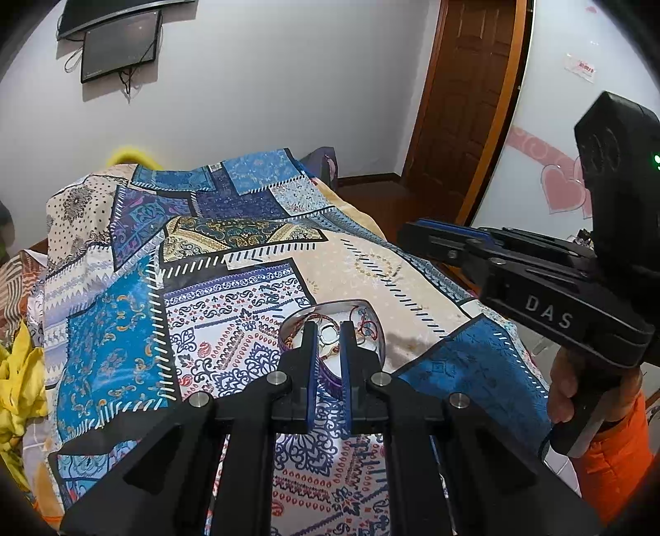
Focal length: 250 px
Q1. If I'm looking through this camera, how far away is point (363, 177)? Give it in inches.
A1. around 79.0 inches

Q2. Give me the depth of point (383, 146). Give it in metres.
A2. around 1.889 metres

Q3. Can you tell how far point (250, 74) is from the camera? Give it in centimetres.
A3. around 99.8 centimetres

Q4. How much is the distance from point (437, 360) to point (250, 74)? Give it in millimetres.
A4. around 1443 millimetres

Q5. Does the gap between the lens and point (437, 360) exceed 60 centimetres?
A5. no

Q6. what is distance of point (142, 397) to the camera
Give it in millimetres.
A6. around 152 millimetres

